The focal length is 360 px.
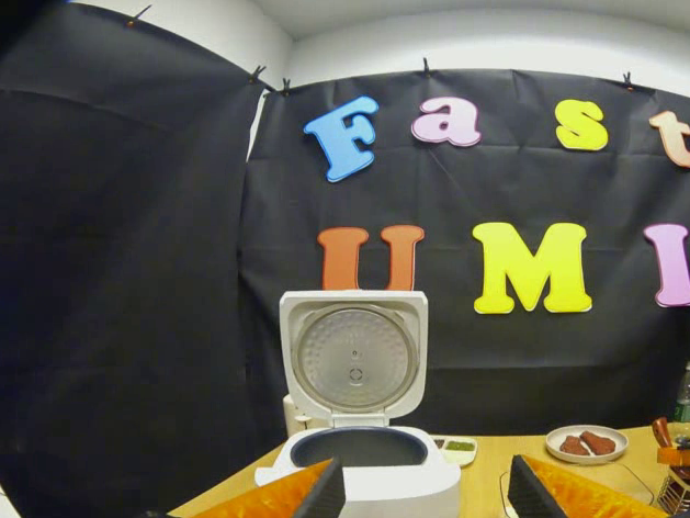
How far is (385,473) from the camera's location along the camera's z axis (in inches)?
10.54

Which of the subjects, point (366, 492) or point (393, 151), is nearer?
point (366, 492)

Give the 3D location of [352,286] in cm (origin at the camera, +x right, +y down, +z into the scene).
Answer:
(2.1, 8.9, 99.0)

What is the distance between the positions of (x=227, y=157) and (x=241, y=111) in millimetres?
217

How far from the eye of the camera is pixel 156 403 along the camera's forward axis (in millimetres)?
748

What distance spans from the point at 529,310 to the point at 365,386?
22.58 inches

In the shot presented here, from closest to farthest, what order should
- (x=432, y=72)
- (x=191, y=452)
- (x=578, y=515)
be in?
(x=578, y=515), (x=191, y=452), (x=432, y=72)

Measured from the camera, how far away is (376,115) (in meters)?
1.109

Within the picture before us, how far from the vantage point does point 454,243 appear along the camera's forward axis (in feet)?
3.086

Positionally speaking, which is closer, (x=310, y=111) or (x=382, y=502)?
(x=382, y=502)

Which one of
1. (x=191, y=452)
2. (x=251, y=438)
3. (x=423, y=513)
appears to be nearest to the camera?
(x=423, y=513)

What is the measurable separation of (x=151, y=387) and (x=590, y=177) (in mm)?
1403

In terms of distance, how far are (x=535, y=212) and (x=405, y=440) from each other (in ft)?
2.618

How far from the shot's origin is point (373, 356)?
493 millimetres

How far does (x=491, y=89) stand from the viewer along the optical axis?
3.293 feet

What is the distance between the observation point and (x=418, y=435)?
43.8 centimetres

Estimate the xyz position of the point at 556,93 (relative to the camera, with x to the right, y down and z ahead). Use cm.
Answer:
(66.1, -69.5, 92.8)

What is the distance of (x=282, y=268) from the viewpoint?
1043 mm

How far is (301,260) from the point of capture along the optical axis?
41.20 inches

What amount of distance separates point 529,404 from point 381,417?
0.522m

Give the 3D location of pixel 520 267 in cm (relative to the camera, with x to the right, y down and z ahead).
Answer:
(47.3, 1.5, 86.6)

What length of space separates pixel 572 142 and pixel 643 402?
3.080ft

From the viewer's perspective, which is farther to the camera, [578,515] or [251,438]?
[251,438]
